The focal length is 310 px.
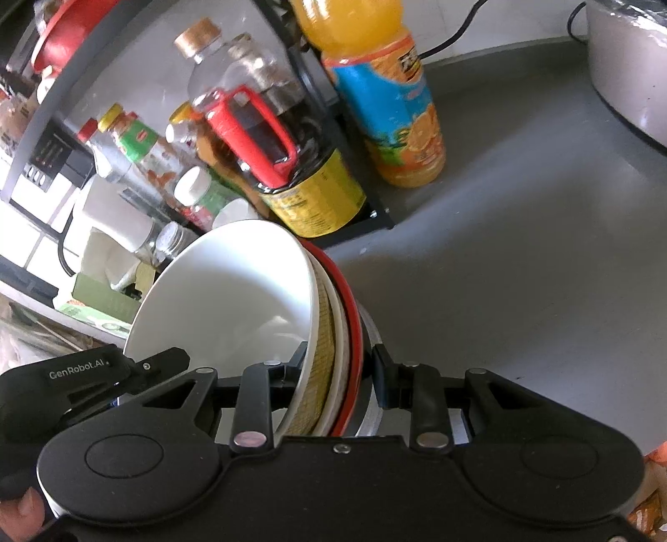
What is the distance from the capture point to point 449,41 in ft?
0.828

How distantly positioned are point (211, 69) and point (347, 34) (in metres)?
0.107

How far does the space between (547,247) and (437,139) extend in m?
0.151

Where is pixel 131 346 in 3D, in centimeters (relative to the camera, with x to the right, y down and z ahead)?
(-13.3, 4.4, 16.2)

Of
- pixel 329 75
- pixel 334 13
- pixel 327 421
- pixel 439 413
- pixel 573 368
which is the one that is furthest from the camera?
pixel 329 75

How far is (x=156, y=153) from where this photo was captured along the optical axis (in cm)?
27.4

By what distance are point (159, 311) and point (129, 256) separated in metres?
0.311

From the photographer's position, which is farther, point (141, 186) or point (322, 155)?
point (141, 186)

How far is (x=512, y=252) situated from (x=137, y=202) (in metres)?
0.418

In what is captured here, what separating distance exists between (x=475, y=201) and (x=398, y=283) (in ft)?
0.387

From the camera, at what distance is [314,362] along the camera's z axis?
0.102 m

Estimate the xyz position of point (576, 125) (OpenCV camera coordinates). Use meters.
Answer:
(0.295, -0.189, 0.271)

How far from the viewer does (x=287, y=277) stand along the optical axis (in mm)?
168

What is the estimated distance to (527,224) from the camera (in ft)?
0.841

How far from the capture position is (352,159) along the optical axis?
0.778ft

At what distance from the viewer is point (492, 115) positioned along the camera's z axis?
33.2cm

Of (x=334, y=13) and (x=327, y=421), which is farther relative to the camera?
(x=334, y=13)

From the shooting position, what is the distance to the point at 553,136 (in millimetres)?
280

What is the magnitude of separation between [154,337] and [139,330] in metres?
0.011

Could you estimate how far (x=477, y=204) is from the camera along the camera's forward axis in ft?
0.952

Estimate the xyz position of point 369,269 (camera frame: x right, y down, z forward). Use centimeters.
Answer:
(2.9, -0.8, 31.2)

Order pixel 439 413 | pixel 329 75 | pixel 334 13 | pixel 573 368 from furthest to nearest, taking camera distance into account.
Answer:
pixel 329 75 > pixel 573 368 > pixel 334 13 > pixel 439 413

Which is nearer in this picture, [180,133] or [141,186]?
[180,133]
